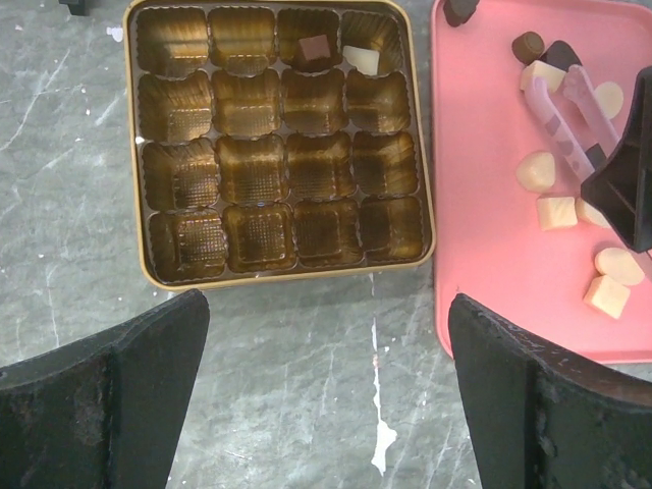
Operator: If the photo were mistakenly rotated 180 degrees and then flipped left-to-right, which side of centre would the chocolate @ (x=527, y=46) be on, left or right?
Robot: Right
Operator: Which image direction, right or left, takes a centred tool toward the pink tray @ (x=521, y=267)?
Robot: Right
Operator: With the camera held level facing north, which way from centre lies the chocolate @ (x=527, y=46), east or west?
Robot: East
